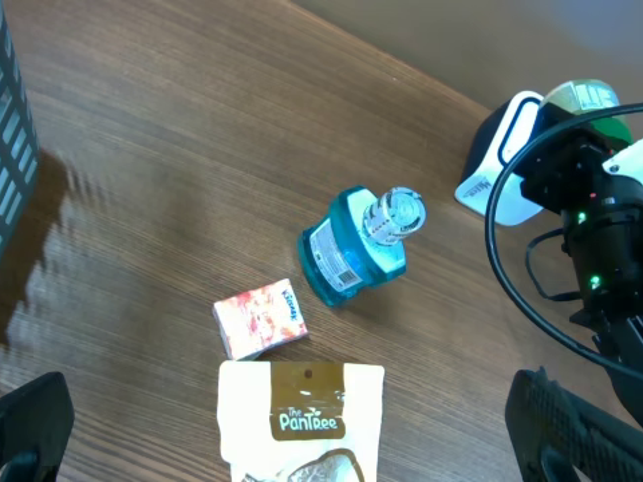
Q1. Q: lateral offset of the blue mouthwash bottle from the end effector's fingertips.
Options: right 1.7 in | left 1.7 in
A1. right 1.7 in

Q2. Along the approach axis only, how far from the fingertips to the blue mouthwash bottle?
Options: 8.5 in | 12.8 in
A2. 8.5 in

